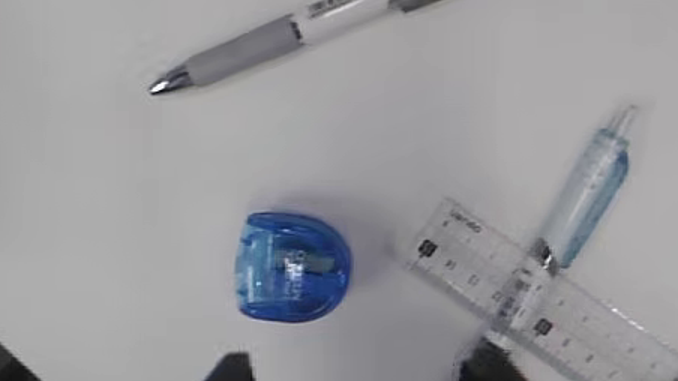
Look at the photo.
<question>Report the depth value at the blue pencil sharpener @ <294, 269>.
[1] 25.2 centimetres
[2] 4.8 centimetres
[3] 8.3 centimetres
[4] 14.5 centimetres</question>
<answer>[1] 25.2 centimetres</answer>
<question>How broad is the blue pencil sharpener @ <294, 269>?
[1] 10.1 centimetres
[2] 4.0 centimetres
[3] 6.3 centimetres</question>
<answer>[2] 4.0 centimetres</answer>
